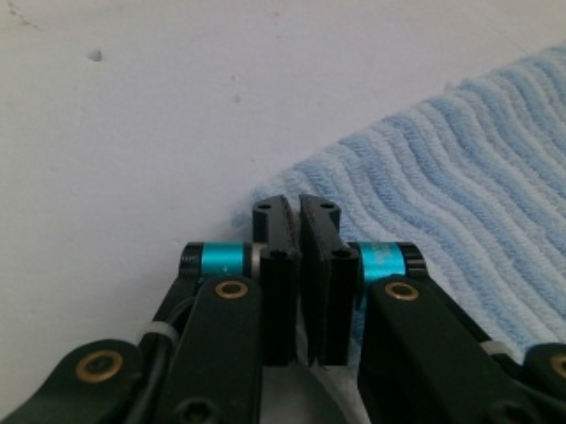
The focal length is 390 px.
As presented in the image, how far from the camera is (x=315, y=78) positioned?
0.527 ft

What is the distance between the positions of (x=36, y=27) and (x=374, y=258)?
0.164 metres

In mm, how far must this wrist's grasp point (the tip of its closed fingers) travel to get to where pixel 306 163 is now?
24

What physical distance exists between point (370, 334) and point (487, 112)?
0.117 m

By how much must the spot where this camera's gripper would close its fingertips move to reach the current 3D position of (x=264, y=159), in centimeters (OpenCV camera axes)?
(-0.8, -2.5, 1.9)

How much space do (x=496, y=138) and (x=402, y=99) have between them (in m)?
0.038

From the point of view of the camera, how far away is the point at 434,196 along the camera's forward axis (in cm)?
12.2

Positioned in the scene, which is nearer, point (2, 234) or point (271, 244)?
point (271, 244)

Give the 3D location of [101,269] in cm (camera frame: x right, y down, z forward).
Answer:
(-5.0, 1.6, 10.2)

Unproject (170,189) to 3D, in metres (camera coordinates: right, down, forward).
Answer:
(-0.036, -0.007, 0.120)

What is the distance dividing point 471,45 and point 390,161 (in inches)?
4.44

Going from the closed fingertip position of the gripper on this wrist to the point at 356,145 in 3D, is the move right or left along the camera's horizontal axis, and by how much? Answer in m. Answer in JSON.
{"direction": "right", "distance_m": 0.022}

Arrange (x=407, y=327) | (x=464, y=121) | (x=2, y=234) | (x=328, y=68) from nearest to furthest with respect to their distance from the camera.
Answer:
(x=407, y=327) < (x=2, y=234) < (x=464, y=121) < (x=328, y=68)

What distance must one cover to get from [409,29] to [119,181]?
0.157 meters

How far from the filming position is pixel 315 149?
13.9 cm

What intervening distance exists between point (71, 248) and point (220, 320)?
0.215ft

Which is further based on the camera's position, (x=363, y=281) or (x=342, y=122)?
(x=342, y=122)

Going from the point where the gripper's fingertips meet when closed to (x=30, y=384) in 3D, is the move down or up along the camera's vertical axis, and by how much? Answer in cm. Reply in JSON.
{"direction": "down", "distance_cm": 3.3}

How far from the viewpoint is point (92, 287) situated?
0.099m

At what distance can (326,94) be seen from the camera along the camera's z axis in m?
0.156

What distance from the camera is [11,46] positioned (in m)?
0.142

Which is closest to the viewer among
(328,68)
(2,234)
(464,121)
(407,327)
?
(407,327)

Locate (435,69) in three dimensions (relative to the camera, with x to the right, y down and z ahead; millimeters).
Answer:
(68, -64, 177)

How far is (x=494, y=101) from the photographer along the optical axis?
15.6cm

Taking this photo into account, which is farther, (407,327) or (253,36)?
(253,36)

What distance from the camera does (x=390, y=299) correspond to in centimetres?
7.0

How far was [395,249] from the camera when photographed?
3.25 inches
